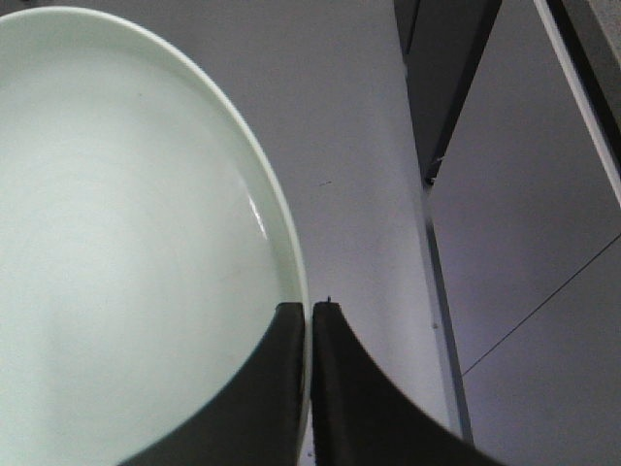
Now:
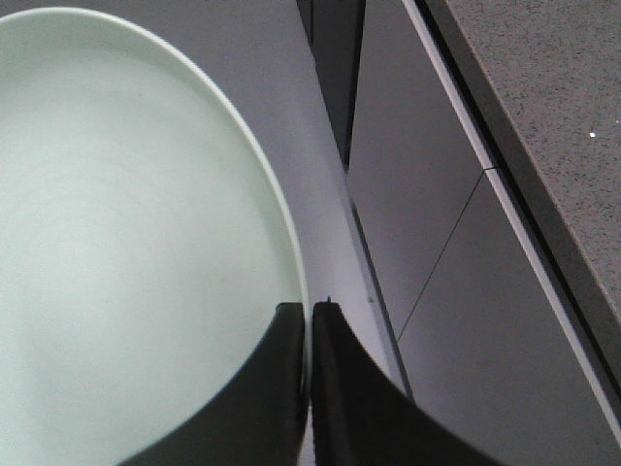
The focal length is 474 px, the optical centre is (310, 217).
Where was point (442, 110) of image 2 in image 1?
[582, 148]
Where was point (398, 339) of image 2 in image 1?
[464, 372]
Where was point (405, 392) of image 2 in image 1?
[461, 427]
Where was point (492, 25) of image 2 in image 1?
out of view
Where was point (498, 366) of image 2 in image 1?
[605, 431]
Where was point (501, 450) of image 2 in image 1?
out of view
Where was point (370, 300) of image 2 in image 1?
[434, 325]
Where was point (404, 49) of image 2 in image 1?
[537, 76]
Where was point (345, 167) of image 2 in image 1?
[424, 184]
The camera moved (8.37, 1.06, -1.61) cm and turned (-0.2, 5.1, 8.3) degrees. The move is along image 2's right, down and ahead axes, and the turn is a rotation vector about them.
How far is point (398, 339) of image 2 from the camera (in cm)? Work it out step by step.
Match in image 1: (464, 372)
Lens distortion: small
Corrected for the turn = (464, 372) rotated by (0.2, -5.1, -8.3) degrees = (438, 346)
Shift in x = 438 - 398 = 40 px
Pixels from centre = 438 - 310 = 128 px
Depth = (focal length · move right - pixels from centre · move ahead) / shift = (474 · 8.37 - 128 · (-1.61)) / 40 = (3967.38 - (-206.08)) / 40 = 4173.46 / 40 = 104.3 cm
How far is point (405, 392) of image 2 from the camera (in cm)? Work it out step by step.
Match in image 1: (461, 427)
Lens distortion: small
Corrected for the turn = (461, 427) rotated by (0.2, -5.1, -8.3) degrees = (443, 399)
Shift in x = 443 - 405 = 38 px
Pixels from centre = 443 - 310 = 133 px
Depth = (focal length · move right - pixels from centre · move ahead) / shift = (474 · 8.37 - 133 · (-1.61)) / 38 = (3967.38 - (-214.13)) / 38 = 4181.51 / 38 = 110.0 cm
